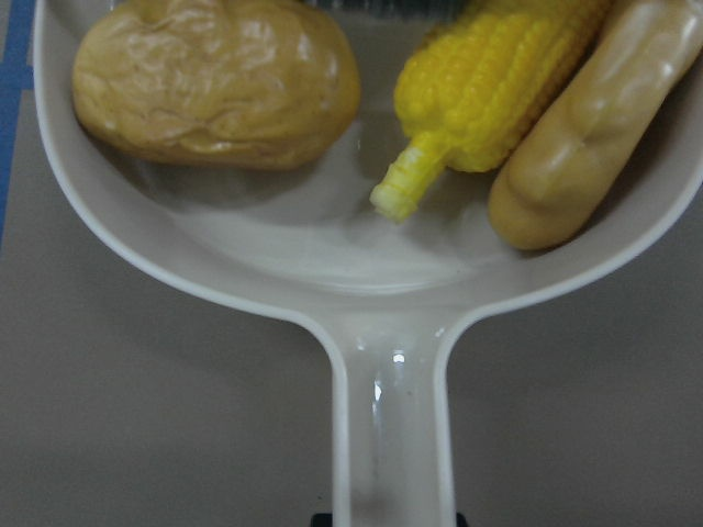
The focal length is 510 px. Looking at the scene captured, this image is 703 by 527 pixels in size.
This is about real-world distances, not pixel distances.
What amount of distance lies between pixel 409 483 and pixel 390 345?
0.040 m

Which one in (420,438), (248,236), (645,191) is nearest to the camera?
(420,438)

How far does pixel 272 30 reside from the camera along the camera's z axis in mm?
161

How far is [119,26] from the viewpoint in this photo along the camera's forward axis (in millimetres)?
164

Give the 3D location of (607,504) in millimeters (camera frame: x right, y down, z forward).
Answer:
(106, 98, 210)

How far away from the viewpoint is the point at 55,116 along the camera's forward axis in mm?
171

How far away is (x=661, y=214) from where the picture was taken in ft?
0.505

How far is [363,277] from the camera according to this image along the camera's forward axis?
0.204m

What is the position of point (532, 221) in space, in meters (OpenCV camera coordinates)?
(0.062, -0.016, 0.177)

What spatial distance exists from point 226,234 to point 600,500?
0.188 metres

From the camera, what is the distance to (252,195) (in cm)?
20.6

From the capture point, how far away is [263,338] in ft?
0.696

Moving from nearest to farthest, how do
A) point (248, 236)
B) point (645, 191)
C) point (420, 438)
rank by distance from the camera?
point (420, 438)
point (645, 191)
point (248, 236)

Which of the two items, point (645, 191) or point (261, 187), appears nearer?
point (645, 191)

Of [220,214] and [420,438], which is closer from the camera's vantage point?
[420,438]

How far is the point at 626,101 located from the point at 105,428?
22.7 cm

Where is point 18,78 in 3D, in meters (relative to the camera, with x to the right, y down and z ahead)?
(-0.141, -0.079, 0.214)

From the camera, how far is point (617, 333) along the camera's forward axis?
0.211m

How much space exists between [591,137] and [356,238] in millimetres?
92

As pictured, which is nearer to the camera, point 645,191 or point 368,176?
point 645,191

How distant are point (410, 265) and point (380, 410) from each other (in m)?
0.071

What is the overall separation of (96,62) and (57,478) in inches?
6.58

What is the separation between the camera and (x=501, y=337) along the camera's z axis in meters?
0.211
